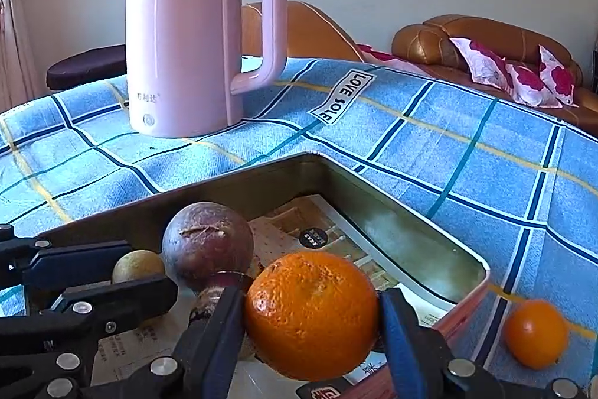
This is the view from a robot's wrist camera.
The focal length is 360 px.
Which of the image's two halves, left or right, should you print if you want the dark purple round fruit near (208, 239) out of the print? Answer: right
Which is horizontally closer to the right edge of the image, the small orange fruit near (535, 333) or the large orange near (312, 317)? Answer: the small orange fruit
To increase the gap between the small orange fruit near (535, 333) and the dark purple round fruit near (208, 239) by moving only the small orange fruit near (535, 333), do I sweep it left or right in the image? Answer: right
If this image were a map with north pointing up, which of the large orange near (312, 317) or the dark purple round fruit near (208, 239) would lie further north? Answer: the dark purple round fruit
